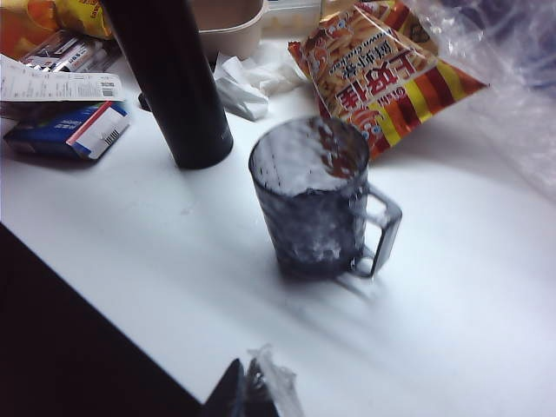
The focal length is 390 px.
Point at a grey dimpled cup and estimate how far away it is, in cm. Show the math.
Pixel: (309, 162)
Edge pixels: (301, 118), (351, 272)
Apparent size = √((351 - 301)² + (272 - 118)²) = 162 px
Actual size ≈ 12.0 cm
Depth = focal length × actual size / apparent size = 390 × 12.0 / 162 = 28.9 cm
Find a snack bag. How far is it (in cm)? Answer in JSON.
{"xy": [377, 82], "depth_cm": 36.2}
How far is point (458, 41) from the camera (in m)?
0.331
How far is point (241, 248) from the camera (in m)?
0.331
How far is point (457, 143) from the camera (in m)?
0.375
